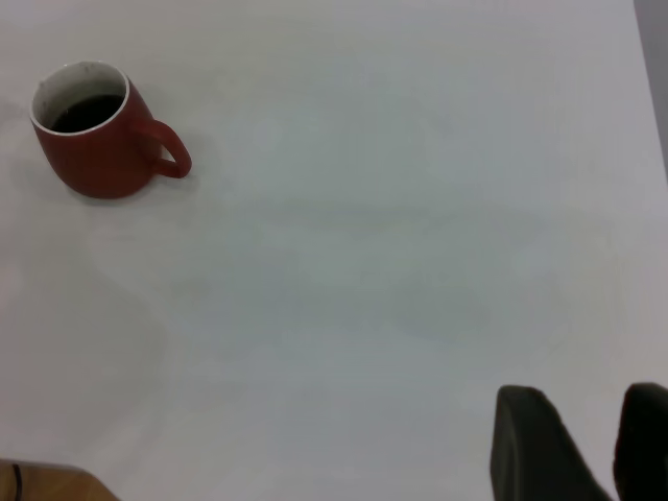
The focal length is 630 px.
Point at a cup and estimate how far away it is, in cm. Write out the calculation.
Location: (100, 157)
Endpoints: (58, 176), (144, 102)
Apparent size = sqrt((144 - 58)^2 + (176 - 102)^2) = 113 px
Real size: about 9.9 cm
Distance = focal length * real size / apparent size = 630 * 9.9 / 113 = 55.2 cm
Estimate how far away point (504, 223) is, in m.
0.551
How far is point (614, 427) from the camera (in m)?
0.465
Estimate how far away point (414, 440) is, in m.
0.461
